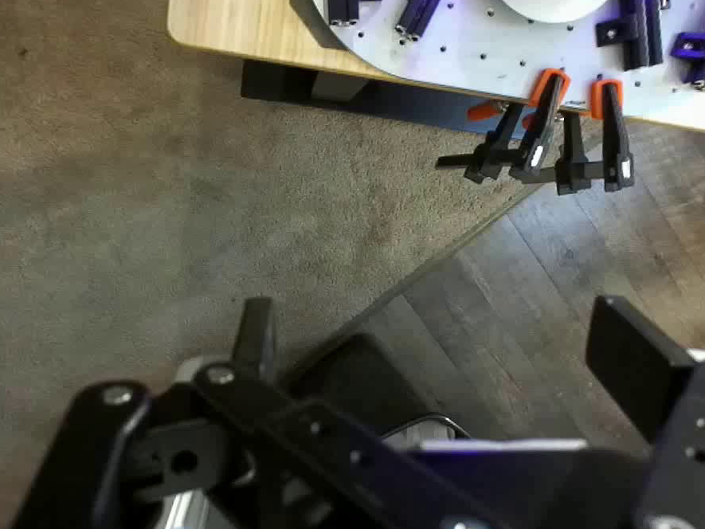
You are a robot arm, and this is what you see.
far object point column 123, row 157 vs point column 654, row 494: point column 123, row 157
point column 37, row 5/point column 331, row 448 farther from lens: point column 37, row 5
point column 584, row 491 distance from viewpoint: 3.5 inches
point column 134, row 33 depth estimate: 47.6 inches
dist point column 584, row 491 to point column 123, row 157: 51.0 inches
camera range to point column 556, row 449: 4.0 inches
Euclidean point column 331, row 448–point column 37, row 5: 54.4 inches
